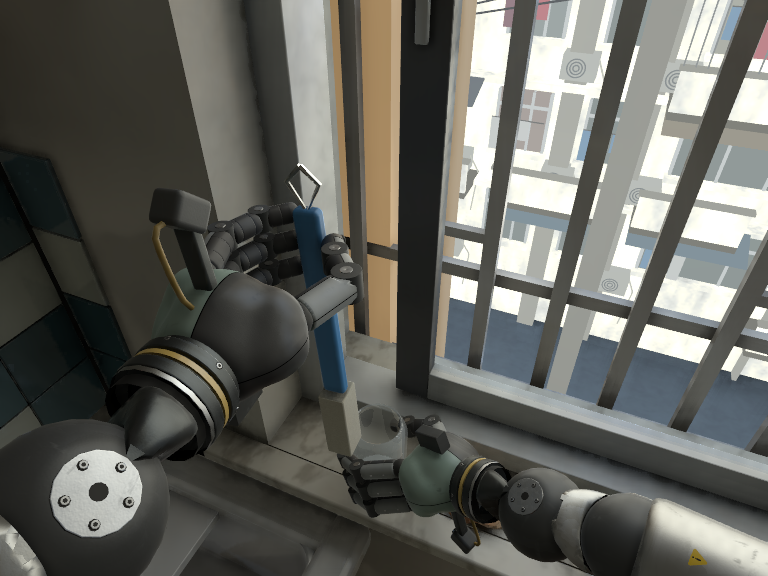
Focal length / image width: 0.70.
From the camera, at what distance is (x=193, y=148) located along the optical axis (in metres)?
0.486

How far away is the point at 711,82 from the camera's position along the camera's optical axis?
9538 millimetres

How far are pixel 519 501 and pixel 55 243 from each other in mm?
601

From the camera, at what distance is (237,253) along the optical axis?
1.270 feet

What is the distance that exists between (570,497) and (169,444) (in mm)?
343

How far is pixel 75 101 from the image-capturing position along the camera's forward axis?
1.684 feet

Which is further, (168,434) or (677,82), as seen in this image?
(677,82)

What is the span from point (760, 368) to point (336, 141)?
16.317 metres

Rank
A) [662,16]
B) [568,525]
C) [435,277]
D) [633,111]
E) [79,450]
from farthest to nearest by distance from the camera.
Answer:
[633,111] > [662,16] > [435,277] > [568,525] > [79,450]

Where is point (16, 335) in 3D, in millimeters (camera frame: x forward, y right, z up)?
(685, -464, -60)

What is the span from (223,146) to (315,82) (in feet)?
0.395

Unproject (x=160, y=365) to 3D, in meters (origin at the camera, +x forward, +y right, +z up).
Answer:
(0.257, -0.106, -0.037)

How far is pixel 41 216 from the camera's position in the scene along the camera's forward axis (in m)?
0.640

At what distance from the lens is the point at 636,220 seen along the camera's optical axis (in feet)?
37.733

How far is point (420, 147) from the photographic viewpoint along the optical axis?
541 millimetres

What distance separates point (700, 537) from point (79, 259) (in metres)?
0.684

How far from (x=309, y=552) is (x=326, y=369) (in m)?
0.359

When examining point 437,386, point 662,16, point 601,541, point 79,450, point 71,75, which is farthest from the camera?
point 662,16

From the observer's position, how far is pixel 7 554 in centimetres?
18.2

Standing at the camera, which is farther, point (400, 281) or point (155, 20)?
point (400, 281)

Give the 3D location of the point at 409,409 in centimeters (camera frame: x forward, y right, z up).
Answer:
(75.2, 3.5, -16.8)

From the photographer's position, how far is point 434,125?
0.521 meters

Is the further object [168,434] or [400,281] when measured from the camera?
[400,281]
